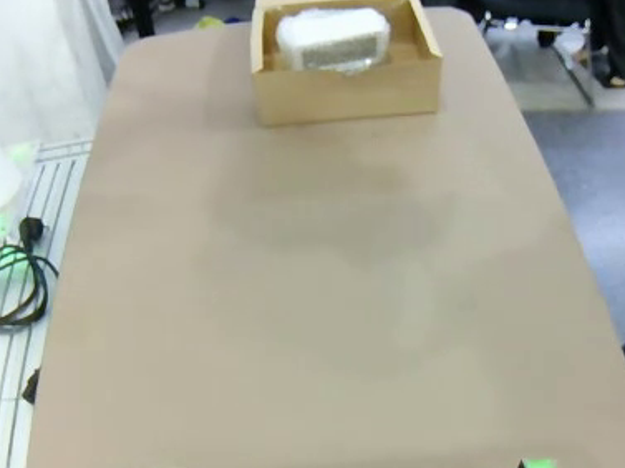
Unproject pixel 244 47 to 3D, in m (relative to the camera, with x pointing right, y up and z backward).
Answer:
(-0.111, 0.304, -0.953)

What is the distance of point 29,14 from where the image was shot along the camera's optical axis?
1.741 meters

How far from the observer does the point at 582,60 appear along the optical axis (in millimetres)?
2492

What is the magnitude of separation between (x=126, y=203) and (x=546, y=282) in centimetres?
50.2

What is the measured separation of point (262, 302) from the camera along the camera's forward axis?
2.024ft

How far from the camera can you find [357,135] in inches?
30.75

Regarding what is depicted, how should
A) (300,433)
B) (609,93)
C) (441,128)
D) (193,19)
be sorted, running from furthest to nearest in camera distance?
(193,19) → (609,93) → (441,128) → (300,433)

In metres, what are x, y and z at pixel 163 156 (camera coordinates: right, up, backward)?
(-0.197, 0.104, -0.785)

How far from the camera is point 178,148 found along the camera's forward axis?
79.2cm

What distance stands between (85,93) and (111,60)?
32.2 centimetres

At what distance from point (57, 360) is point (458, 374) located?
408 mm

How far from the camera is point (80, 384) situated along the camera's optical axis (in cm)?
56.8

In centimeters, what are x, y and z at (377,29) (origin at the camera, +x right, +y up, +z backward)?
(8.7, 29.0, -81.9)

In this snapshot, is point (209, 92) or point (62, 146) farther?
point (62, 146)

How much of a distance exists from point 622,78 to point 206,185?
228.5cm

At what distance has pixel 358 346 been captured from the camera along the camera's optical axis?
57.4cm

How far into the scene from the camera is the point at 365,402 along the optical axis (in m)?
0.533

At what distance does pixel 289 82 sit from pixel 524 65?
204.3 cm

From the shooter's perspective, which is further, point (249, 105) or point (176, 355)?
point (249, 105)

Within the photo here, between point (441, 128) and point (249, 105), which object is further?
point (249, 105)

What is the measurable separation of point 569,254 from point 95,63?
198.4cm

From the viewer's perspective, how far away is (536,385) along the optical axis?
0.527m

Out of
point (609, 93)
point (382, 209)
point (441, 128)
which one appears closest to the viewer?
point (382, 209)
